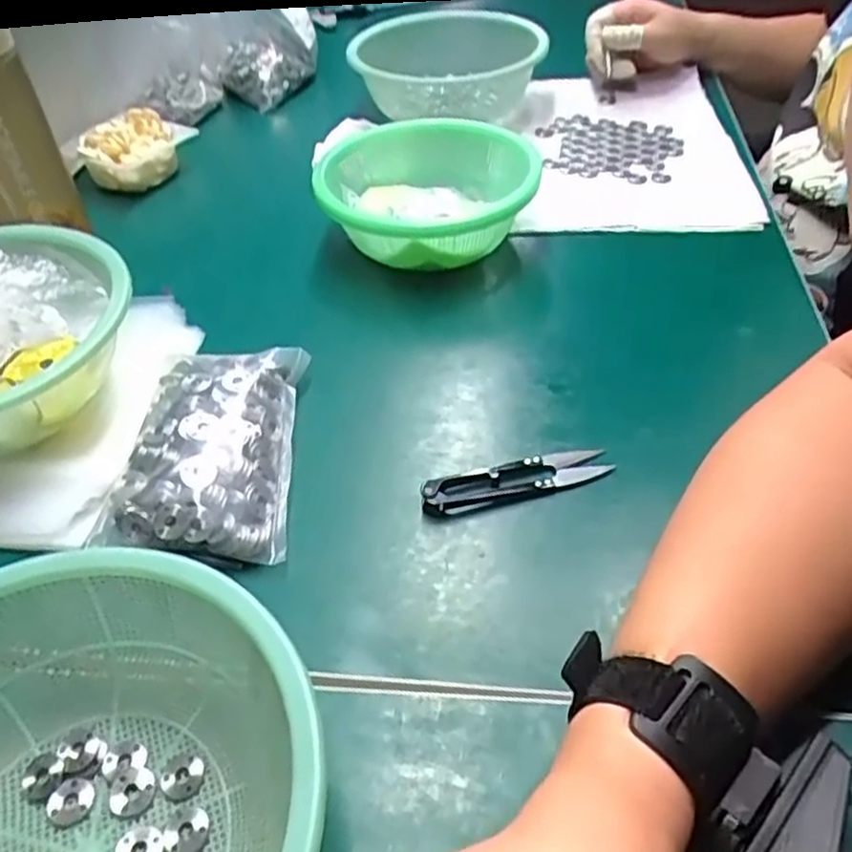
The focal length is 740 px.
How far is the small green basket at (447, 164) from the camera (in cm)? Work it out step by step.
Edge pixels: (310, 182), (540, 182)
True size ≈ 17.4 cm
Size in the image = 540 - 310 = 230 px
Depth = focal length * true size / size in the image = 740 * 17.4 / 230 = 56.0 cm
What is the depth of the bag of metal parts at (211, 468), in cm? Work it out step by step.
Edge pixels: (87, 538), (286, 537)
True size ≈ 11.0 cm
Size in the image = sqrt((286 - 87)^2 + (538 - 537)^2) = 199 px
Depth = focal length * true size / size in the image = 740 * 11.0 / 199 = 40.9 cm
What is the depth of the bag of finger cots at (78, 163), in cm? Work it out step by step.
Edge pixels: (65, 165), (195, 127)
True size ≈ 12.4 cm
Size in the image = sqrt((195 - 65)^2 + (165 - 127)^2) = 135 px
Depth = focal length * true size / size in the image = 740 * 12.4 / 135 = 68.0 cm
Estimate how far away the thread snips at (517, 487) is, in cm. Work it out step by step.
Edge pixels: (422, 508), (614, 465)
True size ≈ 10.5 cm
Size in the image = sqrt((614 - 422)^2 + (508 - 465)^2) = 197 px
Depth = focal length * true size / size in the image = 740 * 10.5 / 197 = 39.4 cm
